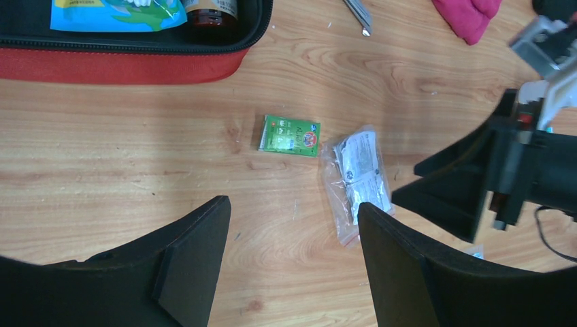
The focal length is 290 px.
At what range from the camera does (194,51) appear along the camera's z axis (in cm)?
18.1

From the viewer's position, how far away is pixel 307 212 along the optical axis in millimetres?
313

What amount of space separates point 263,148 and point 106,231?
15.0 cm

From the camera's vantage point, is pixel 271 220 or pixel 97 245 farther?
pixel 271 220

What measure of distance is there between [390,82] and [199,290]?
318mm

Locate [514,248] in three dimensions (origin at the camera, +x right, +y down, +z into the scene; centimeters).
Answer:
(34.3, 12.8, 45.2)

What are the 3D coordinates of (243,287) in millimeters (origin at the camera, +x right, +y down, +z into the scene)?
(-50, 120, 289)

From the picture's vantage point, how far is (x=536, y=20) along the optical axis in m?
0.188

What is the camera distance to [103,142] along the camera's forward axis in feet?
0.782

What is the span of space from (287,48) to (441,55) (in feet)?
0.703

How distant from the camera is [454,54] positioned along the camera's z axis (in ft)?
1.265

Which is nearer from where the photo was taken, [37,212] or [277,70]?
[37,212]

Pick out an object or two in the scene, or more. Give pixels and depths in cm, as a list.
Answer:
- blue packet [116,17]: 21.2 cm
- medicine kit [122,65]: 19.6 cm
- green box [289,135]: 28.0 cm

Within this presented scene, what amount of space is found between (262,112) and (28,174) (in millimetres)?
194

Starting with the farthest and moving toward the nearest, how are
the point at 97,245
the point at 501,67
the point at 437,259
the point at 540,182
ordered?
1. the point at 501,67
2. the point at 97,245
3. the point at 540,182
4. the point at 437,259

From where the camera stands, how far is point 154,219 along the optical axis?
0.256 m

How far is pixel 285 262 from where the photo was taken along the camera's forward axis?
1.002 feet

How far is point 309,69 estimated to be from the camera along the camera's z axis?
30.6 centimetres
